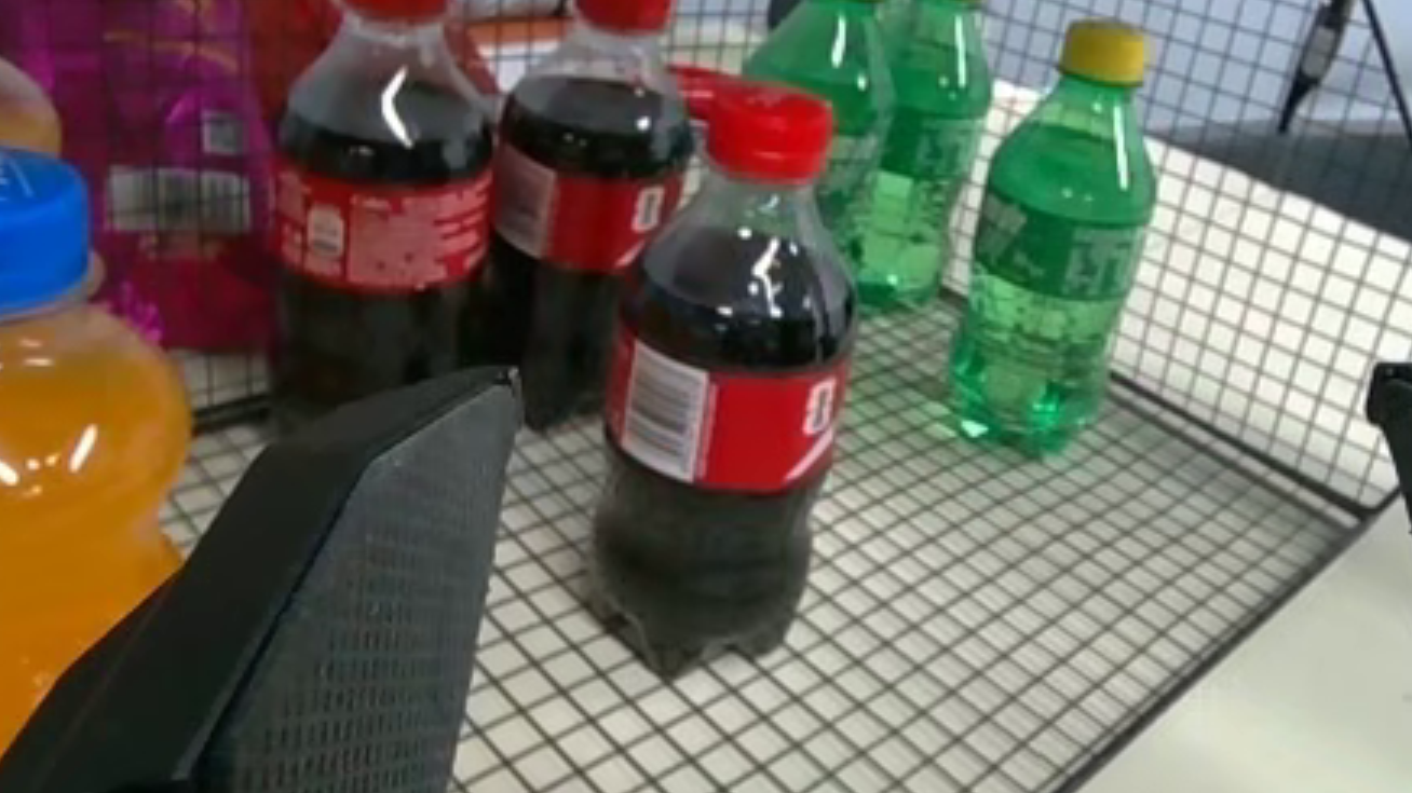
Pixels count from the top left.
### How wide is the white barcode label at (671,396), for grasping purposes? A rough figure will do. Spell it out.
Twenty millimetres.

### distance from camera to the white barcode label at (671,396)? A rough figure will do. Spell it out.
Three hundred four millimetres.

